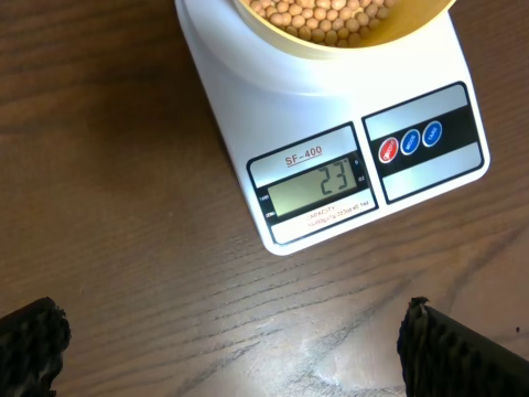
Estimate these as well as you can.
I'm curious how wide the display is. Tell me briefly.
The display measures 1.9 centimetres across.
Let me know the length of the display. Tell me briefly.
The physical length of the display comes to roughly 5.1 centimetres.
For this image, determine the depth of the scale. Tell me briefly.
The scale is at a depth of 21.0 centimetres.
Let me know the depth of the display. Tell me briefly.
Looking through the camera, the display is about 21.2 centimetres away.
